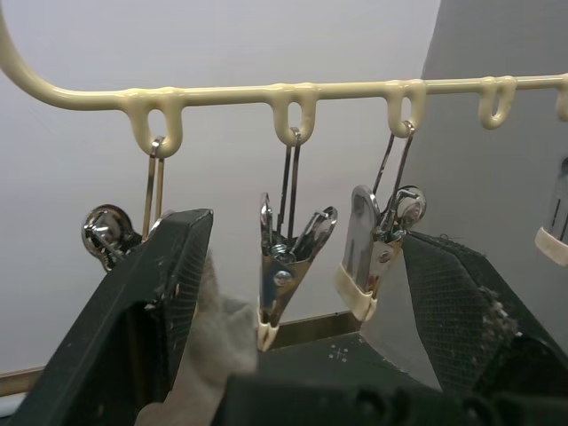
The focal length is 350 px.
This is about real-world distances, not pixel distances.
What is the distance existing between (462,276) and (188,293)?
2.35 inches

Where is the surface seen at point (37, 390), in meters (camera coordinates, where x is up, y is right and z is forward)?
(-0.027, -0.038, 0.053)

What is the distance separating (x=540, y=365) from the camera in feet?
0.20

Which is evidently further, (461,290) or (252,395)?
(461,290)

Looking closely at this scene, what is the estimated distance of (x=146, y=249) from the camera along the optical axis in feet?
0.24

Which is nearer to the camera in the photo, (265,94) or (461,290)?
(461,290)

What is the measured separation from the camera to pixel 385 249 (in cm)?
17.6

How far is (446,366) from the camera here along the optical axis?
78mm

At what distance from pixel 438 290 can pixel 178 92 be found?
0.389 feet

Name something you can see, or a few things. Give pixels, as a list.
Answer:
- hanger clips (284,267)

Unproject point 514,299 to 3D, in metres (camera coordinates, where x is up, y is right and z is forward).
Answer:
(-0.017, 0.045, 0.068)

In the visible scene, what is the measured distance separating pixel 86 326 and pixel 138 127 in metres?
0.10

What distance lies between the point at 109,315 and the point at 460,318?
0.228 ft

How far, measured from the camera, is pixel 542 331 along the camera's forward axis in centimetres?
6.2

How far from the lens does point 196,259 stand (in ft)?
0.28

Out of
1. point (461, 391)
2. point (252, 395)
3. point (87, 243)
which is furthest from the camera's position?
point (87, 243)

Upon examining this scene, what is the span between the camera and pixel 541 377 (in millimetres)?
61

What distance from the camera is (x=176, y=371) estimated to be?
0.235 feet
